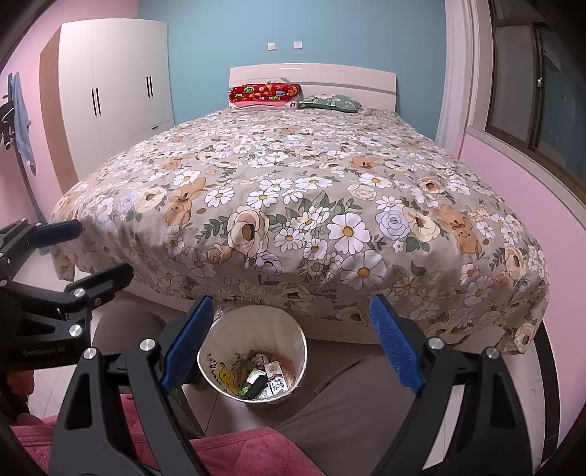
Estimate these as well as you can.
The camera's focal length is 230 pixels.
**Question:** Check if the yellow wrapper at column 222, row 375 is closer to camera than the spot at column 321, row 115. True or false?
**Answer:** True.

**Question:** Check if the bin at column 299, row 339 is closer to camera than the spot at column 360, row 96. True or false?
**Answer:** True.

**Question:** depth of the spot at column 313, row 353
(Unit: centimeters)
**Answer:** 70.6 centimeters.

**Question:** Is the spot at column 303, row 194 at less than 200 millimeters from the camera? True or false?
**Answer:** False.

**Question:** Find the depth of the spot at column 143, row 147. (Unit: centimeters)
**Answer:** 94.4 centimeters.

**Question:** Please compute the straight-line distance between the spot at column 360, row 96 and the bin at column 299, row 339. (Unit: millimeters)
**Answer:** 2268 millimeters.

